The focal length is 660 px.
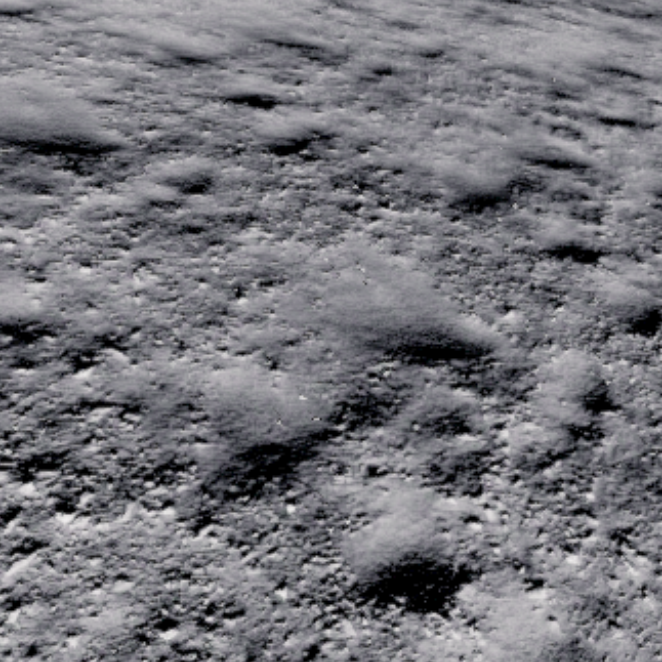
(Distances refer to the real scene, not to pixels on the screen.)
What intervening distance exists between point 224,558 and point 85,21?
7.34 m

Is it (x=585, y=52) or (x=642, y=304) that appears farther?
(x=585, y=52)

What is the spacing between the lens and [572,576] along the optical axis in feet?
13.8

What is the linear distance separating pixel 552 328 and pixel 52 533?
419 cm

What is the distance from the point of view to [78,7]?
8.57 metres

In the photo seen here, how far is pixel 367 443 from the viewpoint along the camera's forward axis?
15.2ft

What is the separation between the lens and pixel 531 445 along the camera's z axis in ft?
15.9

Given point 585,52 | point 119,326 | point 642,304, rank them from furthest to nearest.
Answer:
point 585,52 > point 642,304 > point 119,326

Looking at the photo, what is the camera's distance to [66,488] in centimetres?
404

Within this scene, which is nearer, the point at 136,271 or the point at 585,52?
the point at 136,271

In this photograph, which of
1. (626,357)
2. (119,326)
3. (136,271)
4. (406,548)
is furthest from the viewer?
(626,357)

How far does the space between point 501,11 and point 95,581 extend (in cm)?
1198

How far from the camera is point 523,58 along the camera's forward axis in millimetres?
10428

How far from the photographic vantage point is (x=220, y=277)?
5498mm

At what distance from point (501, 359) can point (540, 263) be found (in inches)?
61.5

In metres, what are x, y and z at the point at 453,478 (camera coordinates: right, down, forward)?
(0.85, 0.99, 4.55)

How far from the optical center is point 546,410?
16.8 feet

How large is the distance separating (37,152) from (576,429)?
5394mm

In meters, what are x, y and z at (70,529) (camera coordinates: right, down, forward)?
(-1.44, 1.09, 3.88)

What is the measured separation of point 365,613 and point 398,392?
164 centimetres

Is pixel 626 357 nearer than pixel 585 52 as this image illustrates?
Yes

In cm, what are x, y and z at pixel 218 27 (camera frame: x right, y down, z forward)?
(-157, -428, 898)

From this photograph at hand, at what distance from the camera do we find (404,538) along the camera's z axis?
165 inches
